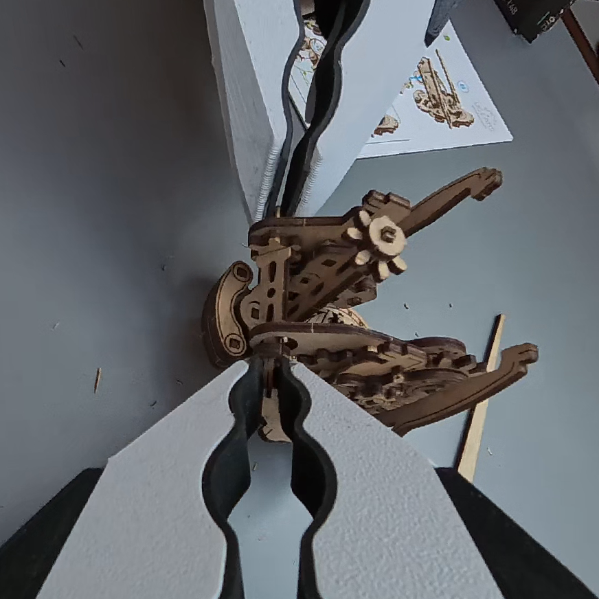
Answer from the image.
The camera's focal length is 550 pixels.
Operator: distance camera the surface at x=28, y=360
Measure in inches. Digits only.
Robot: 6.2
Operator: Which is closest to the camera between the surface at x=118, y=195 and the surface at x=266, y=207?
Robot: surface at x=266, y=207
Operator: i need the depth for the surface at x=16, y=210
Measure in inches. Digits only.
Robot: 7.1
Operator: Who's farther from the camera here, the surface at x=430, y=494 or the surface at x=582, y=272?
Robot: surface at x=582, y=272
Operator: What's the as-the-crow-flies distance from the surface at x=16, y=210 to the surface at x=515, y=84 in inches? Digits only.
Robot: 12.0
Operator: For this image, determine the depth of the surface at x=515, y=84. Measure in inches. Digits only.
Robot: 14.6
